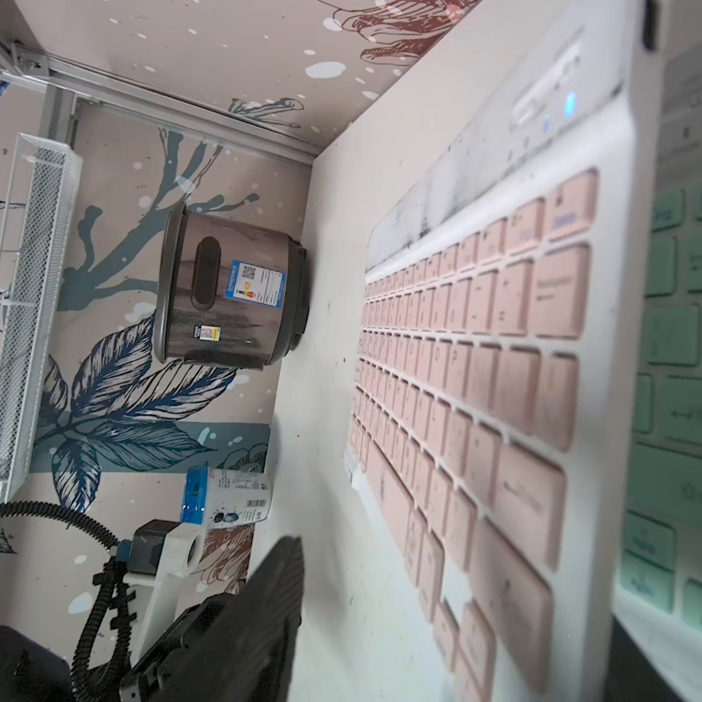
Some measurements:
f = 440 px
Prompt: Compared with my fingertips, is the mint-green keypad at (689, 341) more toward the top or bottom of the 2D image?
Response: Top.

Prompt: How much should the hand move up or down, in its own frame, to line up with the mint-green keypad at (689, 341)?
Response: Up 3.3 cm.

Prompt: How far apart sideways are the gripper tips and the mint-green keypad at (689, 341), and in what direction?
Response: Right 6.7 cm.

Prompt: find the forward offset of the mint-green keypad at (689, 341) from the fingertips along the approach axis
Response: 3.1 cm.

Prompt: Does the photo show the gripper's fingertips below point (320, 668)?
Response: No.

